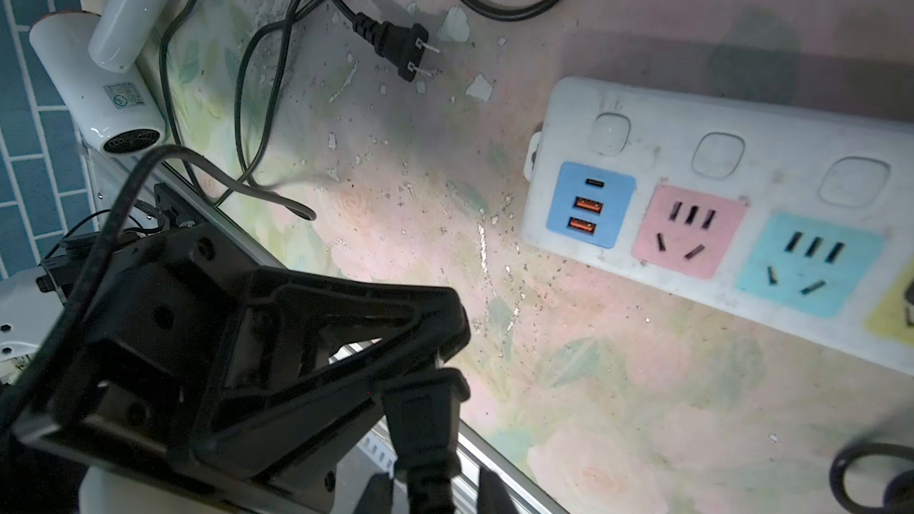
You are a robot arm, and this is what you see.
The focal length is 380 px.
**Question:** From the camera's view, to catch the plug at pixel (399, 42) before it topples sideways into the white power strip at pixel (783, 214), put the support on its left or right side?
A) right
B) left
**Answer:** A

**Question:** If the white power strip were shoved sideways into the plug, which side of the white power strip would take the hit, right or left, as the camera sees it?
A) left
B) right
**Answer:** A

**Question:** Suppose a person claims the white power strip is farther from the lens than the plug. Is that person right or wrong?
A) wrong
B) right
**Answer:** A

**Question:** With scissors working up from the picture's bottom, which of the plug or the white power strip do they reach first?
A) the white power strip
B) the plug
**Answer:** A

